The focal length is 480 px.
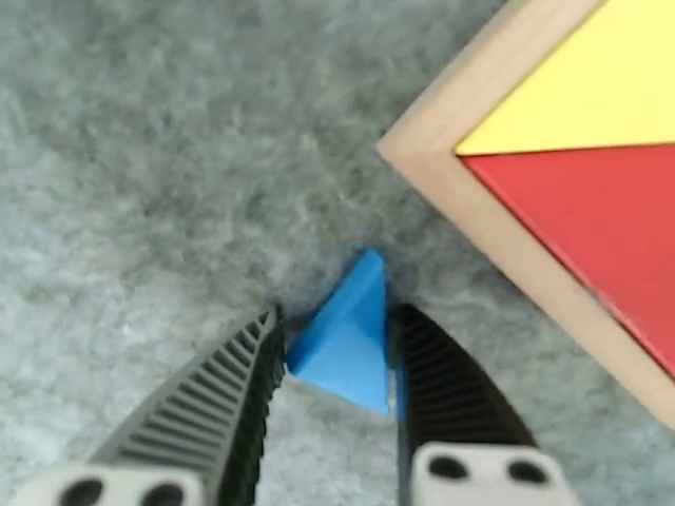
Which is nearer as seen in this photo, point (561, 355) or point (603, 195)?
point (603, 195)

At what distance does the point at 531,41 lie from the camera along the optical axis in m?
0.08

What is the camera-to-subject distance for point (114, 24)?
87mm

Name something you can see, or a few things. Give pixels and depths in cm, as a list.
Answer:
- blue triangle (349, 338): 10.8 cm

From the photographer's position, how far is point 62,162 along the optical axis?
0.10 meters

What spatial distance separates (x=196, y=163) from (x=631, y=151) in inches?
3.32

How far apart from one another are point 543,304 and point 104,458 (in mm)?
92

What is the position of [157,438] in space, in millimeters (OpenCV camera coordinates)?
(-28, 32, 80)

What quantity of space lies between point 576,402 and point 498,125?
0.09 m

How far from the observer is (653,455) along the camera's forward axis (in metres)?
0.15

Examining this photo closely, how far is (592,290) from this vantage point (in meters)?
0.10

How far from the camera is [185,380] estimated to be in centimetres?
9.3

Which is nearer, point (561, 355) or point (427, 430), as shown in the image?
point (427, 430)

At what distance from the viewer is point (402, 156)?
9.3 centimetres

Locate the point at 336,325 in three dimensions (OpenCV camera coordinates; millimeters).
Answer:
(2, 17, 107)

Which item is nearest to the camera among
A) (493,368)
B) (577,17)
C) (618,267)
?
(577,17)

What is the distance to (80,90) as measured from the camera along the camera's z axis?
3.59 inches

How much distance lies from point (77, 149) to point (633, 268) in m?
0.12
